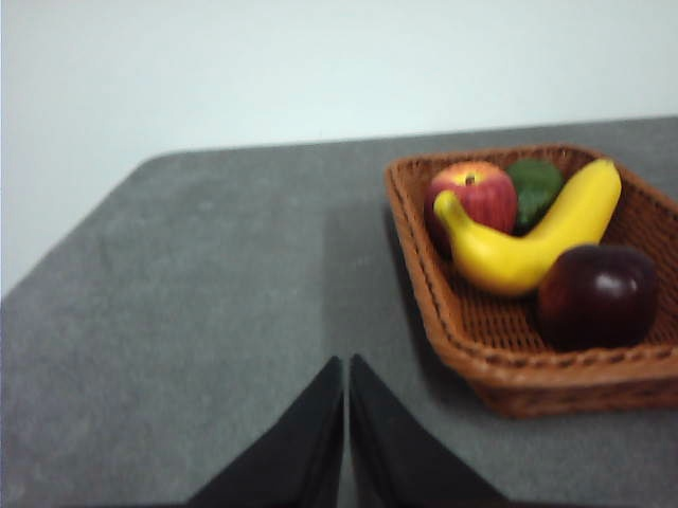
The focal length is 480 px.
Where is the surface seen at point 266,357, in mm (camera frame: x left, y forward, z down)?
(53, 318, 68)

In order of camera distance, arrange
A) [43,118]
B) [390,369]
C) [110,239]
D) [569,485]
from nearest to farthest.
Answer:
1. [569,485]
2. [390,369]
3. [110,239]
4. [43,118]

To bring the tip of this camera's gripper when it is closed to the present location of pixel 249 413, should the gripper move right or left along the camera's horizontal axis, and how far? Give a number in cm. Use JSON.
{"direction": "left", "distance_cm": 5.7}

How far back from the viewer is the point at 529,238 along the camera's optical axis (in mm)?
332

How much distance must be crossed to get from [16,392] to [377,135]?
0.555m

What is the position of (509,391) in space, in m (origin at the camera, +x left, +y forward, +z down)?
(-0.079, 0.235, 0.066)

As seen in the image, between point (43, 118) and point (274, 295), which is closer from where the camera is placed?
point (274, 295)

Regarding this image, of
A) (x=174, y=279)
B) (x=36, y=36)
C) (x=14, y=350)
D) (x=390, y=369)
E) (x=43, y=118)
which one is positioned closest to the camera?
(x=390, y=369)

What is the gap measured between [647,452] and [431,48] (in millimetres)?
570

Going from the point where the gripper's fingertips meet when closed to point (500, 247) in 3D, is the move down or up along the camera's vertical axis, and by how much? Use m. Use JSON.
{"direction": "up", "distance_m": 0.034}

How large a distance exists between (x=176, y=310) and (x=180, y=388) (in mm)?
86

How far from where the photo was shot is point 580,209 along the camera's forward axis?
34.8cm

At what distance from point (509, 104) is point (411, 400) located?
1.856 feet

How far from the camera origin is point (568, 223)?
33.7 centimetres

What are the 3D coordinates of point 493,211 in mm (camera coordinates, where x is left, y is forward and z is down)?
(-104, 343, -31)

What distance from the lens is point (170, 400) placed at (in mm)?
292

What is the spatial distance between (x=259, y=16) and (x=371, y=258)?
0.402 metres

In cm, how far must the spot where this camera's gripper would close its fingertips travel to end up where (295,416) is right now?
3.4

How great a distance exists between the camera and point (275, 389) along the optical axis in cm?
29.3

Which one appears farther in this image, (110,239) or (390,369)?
(110,239)

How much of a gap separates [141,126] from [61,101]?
0.348 ft

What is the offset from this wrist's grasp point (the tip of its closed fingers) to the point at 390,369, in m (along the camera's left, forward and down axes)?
(-0.026, 0.177, 0.042)

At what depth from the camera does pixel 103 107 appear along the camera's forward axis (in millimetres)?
675

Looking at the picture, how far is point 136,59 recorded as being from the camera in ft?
2.124

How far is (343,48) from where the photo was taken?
25.75 inches

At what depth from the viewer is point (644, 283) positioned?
9.97 inches

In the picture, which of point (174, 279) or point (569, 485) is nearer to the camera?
point (569, 485)
